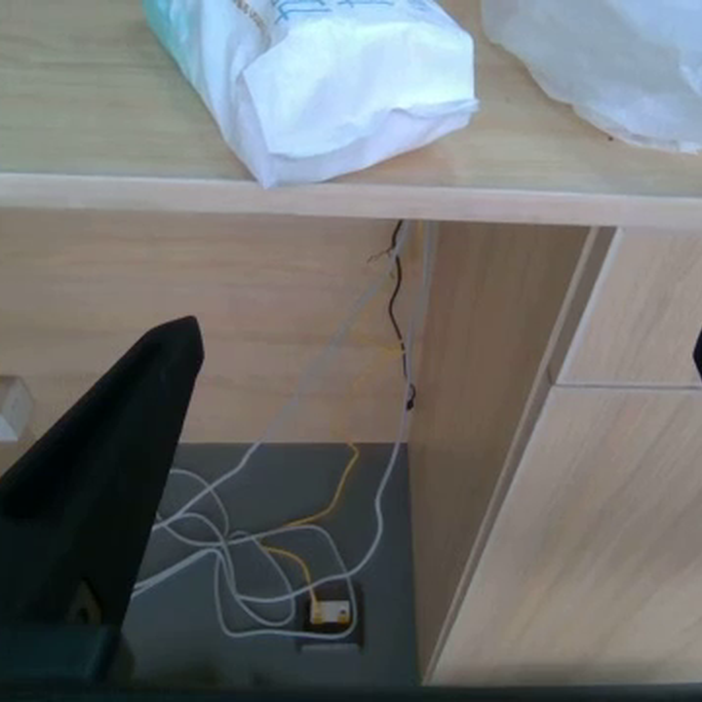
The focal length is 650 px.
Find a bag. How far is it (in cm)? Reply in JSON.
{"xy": [332, 78], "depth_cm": 27.2}
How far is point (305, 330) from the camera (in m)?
1.07
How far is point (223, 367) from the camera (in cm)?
113.5
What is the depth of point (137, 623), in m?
1.11
